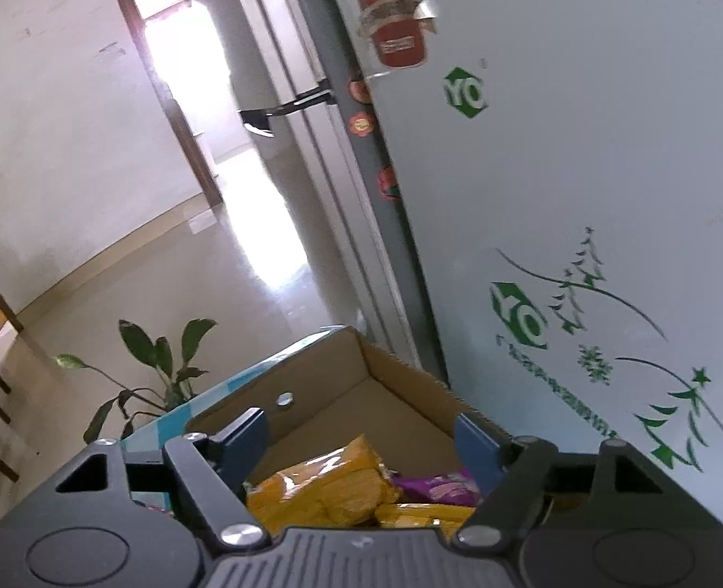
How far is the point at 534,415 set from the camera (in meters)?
0.346

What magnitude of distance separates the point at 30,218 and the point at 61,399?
152.9 cm

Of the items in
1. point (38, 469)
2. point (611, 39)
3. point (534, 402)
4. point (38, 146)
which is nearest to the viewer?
point (611, 39)

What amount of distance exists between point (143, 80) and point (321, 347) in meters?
2.380

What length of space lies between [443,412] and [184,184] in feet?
7.973

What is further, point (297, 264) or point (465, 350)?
point (297, 264)

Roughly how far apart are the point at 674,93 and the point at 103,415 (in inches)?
34.39

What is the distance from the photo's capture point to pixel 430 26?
8.40 inches

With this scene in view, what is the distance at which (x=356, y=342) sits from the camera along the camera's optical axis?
0.407 metres

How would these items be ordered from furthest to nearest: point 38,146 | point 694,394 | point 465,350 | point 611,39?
point 38,146 > point 465,350 > point 694,394 > point 611,39

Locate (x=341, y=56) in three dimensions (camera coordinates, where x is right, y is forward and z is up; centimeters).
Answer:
(-2.1, 37.3, 25.1)

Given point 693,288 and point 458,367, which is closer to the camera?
point 693,288

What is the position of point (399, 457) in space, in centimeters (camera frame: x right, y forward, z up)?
(3.4, 33.7, -14.5)

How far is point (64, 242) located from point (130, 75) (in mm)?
1136

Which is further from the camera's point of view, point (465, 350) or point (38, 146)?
point (38, 146)

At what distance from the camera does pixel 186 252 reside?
193.5 cm

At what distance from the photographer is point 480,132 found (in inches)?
9.22

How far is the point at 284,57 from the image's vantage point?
0.346 m

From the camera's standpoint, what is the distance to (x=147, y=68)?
1.876m

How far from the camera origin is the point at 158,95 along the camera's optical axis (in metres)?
1.976

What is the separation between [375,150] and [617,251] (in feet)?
1.044

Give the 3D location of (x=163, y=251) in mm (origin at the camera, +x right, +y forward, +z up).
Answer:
(-1117, 2088, 257)

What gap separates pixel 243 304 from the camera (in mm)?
1346
